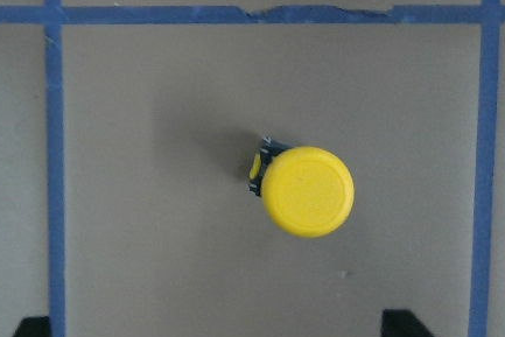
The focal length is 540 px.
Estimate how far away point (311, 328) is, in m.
0.309
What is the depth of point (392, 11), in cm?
29.1
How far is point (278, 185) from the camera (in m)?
0.227
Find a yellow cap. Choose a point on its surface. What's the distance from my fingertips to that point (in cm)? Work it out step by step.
Where the fingertips would meet: at (212, 324), depth ≈ 16.0 cm
Yellow cap: at (308, 184), depth ≈ 22.7 cm
Ahead = object depth - fingertip depth = 22.7 - 16.0 = 6.7 cm
Right of the fingertips ≈ 4.5 cm
Down from the fingertips ≈ -3.4 cm
Total distance = √(ahead² + right² + down²) = √(6.7² + 4.5² + (-3.4)²) = 8.8 cm
